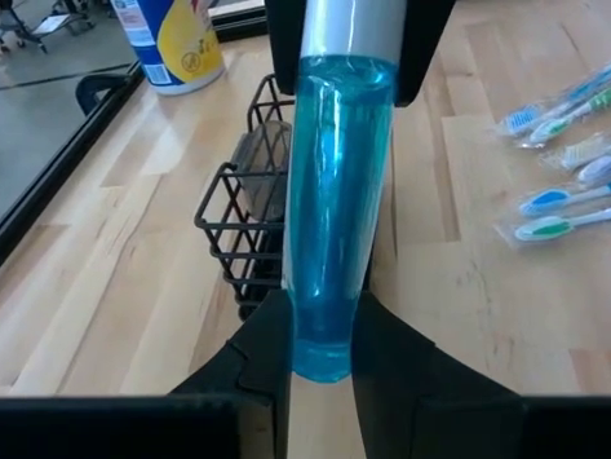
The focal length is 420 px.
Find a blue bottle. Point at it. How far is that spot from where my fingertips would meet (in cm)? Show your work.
Where the fingertips would meet: pixel (317, 310), depth ≈ 11.0 cm
Blue bottle: pixel (354, 27), depth ≈ 9.8 cm
Ahead = object depth - fingertip depth = 9.8 - 11.0 = -1.2 cm
Right of the fingertips ≈ 0.8 cm
Down from the fingertips ≈ -6.8 cm
Total distance = √(ahead² + right² + down²) = √((-1.2)² + 0.8² + (-6.8)²) = 7.0 cm
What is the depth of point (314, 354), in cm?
10.1
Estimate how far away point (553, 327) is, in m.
0.221
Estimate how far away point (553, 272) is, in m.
0.245
